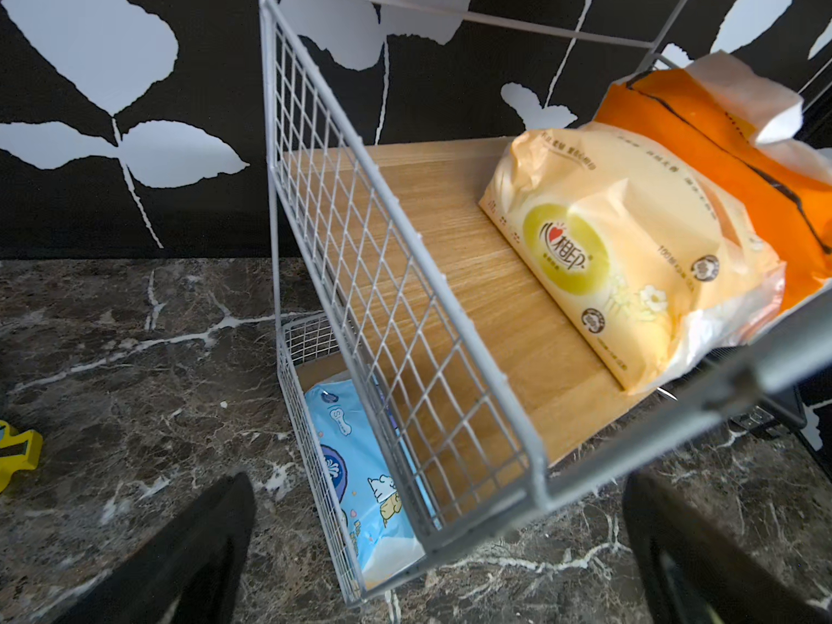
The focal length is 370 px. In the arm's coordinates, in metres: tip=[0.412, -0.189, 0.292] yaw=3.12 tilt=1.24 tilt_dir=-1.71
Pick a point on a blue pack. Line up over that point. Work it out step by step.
Blue pack: pixel (387, 547)
Where the gripper would land: (417, 522)
Error right in the picture ~ 0.025 m (measured in the arm's xy plane; from this camera angle, the point appears left of the landing spot)
Error up in the picture ~ 0.026 m (measured in the arm's xy plane; from this camera angle, the point appears below the landing spot)
Picture right, in the arm's axes = (cos(yaw), sin(yaw)) = (cos(3.12), sin(3.12)) = (-1.000, 0.022)
Picture up, in the arm's axes = (-sin(yaw), cos(yaw)) = (-0.022, -1.000)
Move = error right * picture right + error up * picture up = 0.025 * (-1.000, 0.022) + 0.026 * (-0.022, -1.000) = (-0.026, -0.025) m
Target = tip + move = (0.412, -0.189) + (-0.026, -0.025) = (0.386, -0.214) m
Length of the move = sqrt((-0.026)**2 + (-0.025)**2) = 0.036 m
Lined up to begin with (within 0.02 m)? 0.036 >= 0.02, so no
